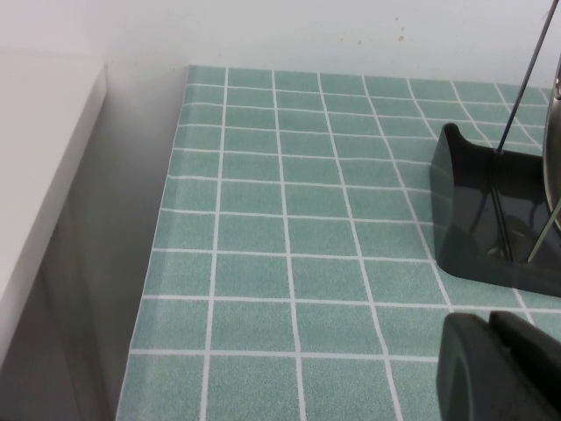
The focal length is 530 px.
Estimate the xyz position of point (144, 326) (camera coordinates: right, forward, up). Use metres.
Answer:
(-0.075, 0.300, -0.062)

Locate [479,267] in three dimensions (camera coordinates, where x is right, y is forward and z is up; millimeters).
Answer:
(133, 350, -33)

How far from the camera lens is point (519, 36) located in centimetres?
59.4

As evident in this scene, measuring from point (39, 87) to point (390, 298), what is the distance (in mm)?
392

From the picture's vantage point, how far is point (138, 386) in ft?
0.889

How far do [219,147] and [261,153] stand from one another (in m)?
0.037

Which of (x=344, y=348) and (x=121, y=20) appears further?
(x=121, y=20)

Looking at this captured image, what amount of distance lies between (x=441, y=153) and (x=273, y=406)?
0.849 ft

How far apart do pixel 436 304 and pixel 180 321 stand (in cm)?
15.9

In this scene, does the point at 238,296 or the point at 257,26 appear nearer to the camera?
the point at 238,296

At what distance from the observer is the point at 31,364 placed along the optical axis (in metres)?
0.789

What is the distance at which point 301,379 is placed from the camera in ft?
0.929

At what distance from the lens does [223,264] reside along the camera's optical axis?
0.346 m

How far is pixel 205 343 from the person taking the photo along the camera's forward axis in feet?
0.969

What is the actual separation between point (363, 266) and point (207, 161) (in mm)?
163

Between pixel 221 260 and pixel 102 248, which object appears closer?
pixel 221 260

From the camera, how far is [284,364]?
28.9cm

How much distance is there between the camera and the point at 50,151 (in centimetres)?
43.1

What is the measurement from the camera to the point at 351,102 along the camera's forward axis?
0.554 metres

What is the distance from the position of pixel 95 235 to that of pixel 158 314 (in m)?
0.456

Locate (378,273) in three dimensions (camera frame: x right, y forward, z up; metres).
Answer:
(0.067, 0.353, -0.037)

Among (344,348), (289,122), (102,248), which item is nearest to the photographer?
(344,348)

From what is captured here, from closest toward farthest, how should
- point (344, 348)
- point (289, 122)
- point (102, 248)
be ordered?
point (344, 348)
point (289, 122)
point (102, 248)
